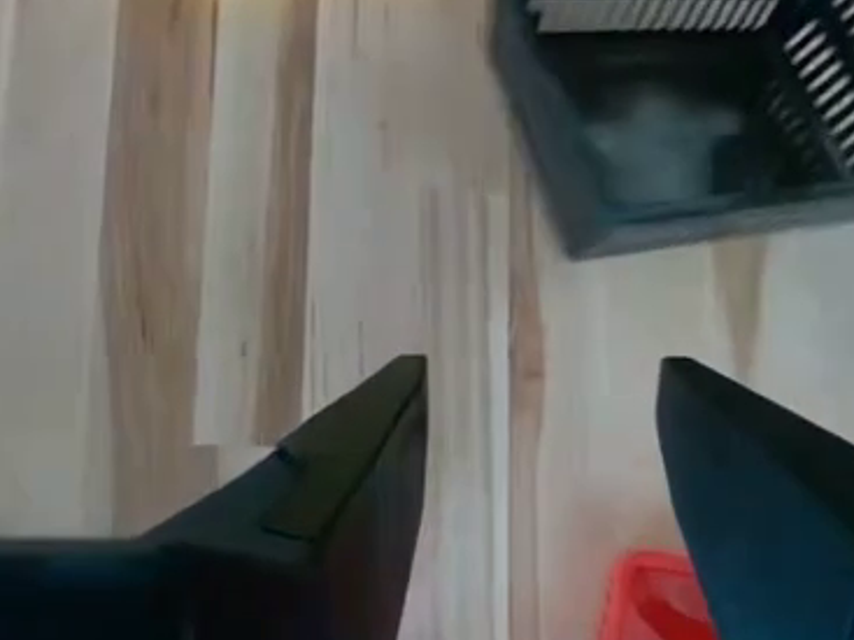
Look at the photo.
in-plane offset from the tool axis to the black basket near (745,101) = right: 11.0 cm, up: 0.6 cm
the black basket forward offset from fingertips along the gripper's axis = 26.5 cm
